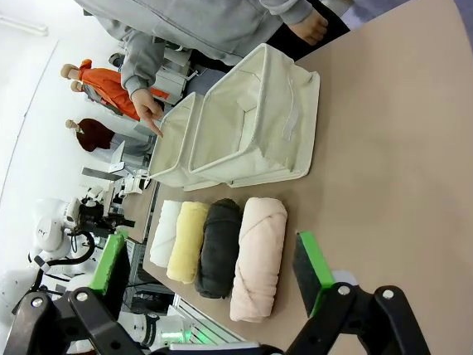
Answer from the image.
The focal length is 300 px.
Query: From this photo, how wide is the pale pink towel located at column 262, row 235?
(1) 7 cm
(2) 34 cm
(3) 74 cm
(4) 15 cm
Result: (1)
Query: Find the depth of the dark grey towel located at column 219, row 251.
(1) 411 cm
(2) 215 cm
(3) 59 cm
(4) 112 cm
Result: (3)
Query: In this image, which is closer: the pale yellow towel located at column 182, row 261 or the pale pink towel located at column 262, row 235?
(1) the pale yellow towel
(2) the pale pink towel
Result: (2)
